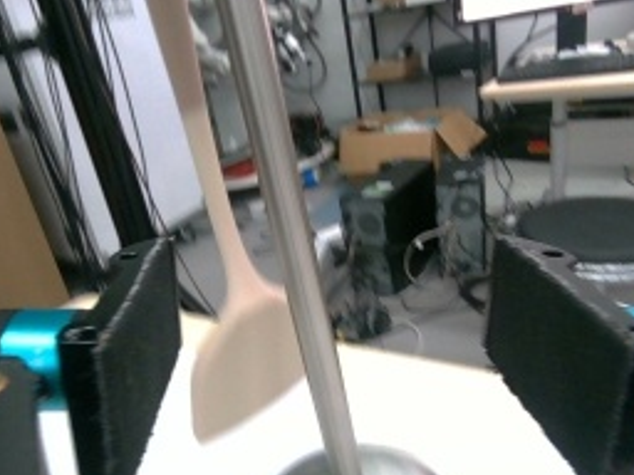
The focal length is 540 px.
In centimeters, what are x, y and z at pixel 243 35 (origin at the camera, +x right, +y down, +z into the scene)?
(-3.0, -8.2, 22.0)

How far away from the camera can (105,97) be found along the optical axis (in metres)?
1.396

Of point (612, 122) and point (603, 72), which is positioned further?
point (612, 122)

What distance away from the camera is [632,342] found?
6.7 cm

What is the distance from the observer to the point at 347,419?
305mm

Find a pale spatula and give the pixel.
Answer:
(231,317)

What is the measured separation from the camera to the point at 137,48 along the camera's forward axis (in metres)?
2.275

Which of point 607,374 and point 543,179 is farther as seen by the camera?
point 543,179

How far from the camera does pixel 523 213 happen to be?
121.9 centimetres

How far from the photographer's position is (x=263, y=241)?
96.64 inches

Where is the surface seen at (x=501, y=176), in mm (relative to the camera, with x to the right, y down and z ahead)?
(853, -280, 2588)

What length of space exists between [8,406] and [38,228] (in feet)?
7.233

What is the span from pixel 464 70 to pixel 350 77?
0.706m

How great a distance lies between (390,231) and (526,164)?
1.338 m

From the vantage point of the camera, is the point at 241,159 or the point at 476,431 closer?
the point at 476,431

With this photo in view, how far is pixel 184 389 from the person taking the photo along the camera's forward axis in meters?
0.500

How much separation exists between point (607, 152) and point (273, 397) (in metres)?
1.732

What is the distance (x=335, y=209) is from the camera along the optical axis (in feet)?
8.461
